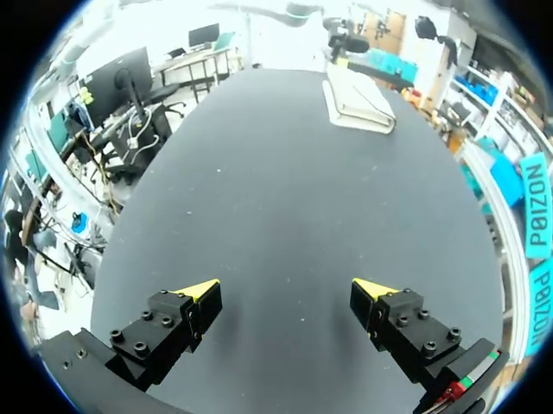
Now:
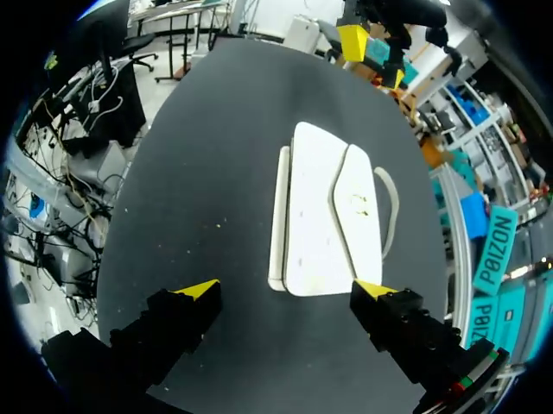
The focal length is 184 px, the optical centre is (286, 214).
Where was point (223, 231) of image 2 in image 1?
[221, 173]
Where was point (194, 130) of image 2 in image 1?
[209, 124]
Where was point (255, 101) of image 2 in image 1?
[256, 102]
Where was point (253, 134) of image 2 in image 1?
[253, 119]
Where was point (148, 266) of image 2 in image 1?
[157, 202]
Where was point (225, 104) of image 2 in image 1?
[233, 107]
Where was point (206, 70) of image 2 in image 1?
[219, 92]
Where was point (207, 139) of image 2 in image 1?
[218, 126]
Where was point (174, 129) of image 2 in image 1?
[195, 125]
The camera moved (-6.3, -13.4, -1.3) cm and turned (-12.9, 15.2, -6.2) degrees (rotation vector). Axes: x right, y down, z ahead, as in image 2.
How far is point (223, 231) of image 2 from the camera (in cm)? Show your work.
Match in image 1: (221, 173)
Lens distortion: small
Corrected for the turn = (221, 173) rotated by (12.9, -15.2, 6.2) degrees = (158, 104)
Shift in y = 104 - 231 = -127 px
Pixels from centre = 104 - 214 = -110 px
Depth = (focal length * move down - pixels from centre * move ahead) / shift = (184 * (-13.4) - (-110) * (-1.3)) / (-127) = (-2465.6 - 143) / (-127) = -2608.6 / (-127) = 20.5 cm
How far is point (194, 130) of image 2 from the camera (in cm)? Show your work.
Match in image 1: (209, 124)
Lens distortion: too large to triangulate
Depth ≈ 22.4 cm
